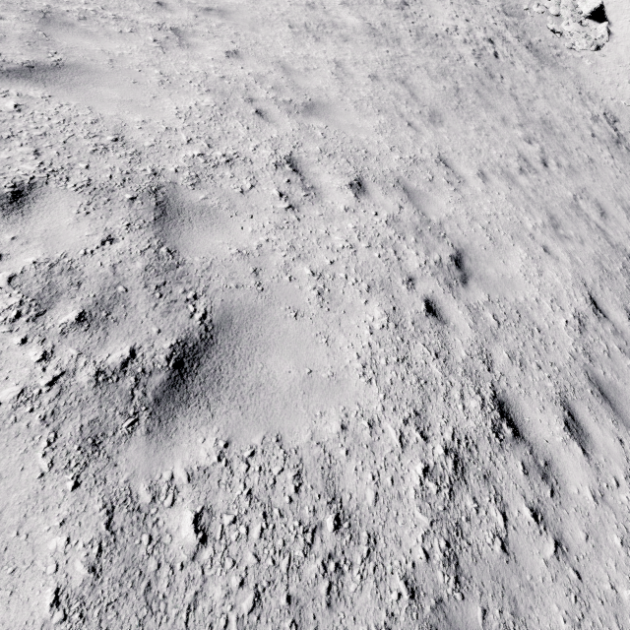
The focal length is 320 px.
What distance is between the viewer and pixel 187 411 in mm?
2057

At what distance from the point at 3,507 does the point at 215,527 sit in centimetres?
99

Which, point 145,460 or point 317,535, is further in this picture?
point 317,535

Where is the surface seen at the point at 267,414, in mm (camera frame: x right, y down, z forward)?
(-343, 719, 2266)

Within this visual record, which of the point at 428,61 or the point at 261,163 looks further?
the point at 428,61

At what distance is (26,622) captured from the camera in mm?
1309

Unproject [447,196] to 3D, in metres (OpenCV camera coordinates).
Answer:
(2.54, -2.28, 6.05)

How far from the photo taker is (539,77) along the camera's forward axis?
56.9ft

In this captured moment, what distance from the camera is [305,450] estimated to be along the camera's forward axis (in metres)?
2.23

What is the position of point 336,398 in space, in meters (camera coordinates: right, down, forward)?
(0.17, 0.68, 2.59)

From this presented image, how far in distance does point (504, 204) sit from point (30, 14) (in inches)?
339

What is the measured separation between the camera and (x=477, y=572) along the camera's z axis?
221 cm

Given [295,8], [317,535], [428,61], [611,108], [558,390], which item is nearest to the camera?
[317,535]

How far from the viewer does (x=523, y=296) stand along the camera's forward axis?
4961 mm

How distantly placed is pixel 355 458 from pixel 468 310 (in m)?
2.68

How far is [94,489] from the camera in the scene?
164 centimetres

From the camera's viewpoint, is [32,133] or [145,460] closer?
[145,460]

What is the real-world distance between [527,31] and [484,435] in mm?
32915

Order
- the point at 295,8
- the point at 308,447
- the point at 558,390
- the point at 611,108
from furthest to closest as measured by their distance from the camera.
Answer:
1. the point at 611,108
2. the point at 295,8
3. the point at 558,390
4. the point at 308,447

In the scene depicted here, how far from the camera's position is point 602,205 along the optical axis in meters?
9.74

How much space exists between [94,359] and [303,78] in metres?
7.55

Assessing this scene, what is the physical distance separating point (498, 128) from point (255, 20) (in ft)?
25.4

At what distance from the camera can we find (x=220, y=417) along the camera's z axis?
2.12 metres
